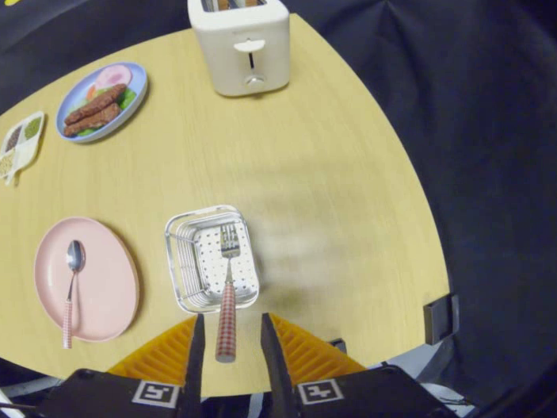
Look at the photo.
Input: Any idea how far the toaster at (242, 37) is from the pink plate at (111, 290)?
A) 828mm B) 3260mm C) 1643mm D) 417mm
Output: D) 417mm
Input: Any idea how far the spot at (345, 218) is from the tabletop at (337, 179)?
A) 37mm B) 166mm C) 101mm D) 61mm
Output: D) 61mm
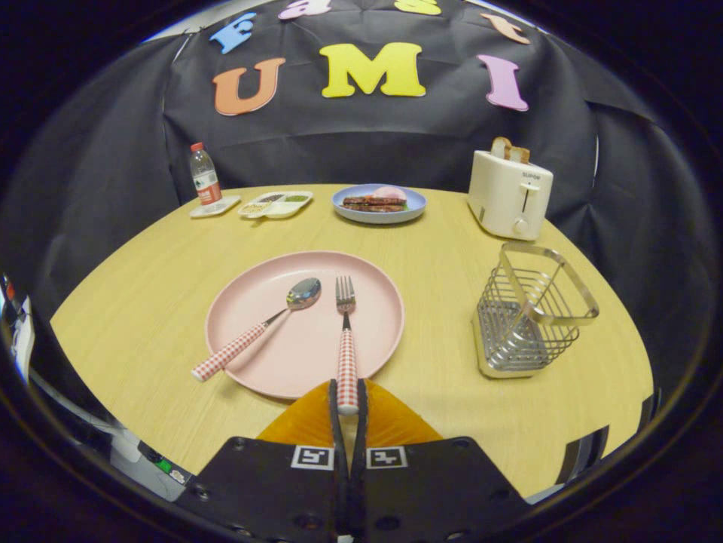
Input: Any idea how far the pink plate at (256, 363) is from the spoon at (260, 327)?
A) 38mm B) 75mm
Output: A) 38mm
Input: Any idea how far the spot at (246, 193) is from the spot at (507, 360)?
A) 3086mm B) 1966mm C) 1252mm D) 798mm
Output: D) 798mm
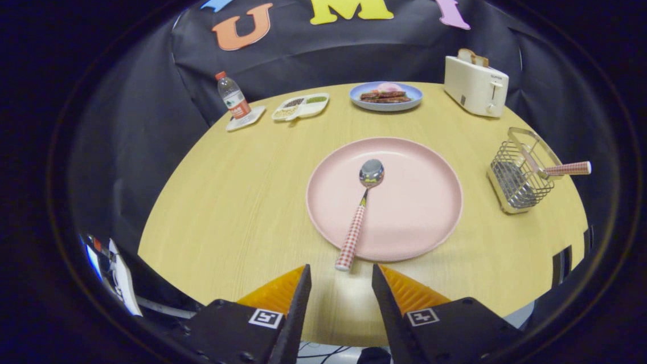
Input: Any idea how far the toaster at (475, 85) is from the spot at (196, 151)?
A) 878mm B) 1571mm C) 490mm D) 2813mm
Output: A) 878mm
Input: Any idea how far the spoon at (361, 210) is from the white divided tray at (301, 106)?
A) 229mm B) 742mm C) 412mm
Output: C) 412mm
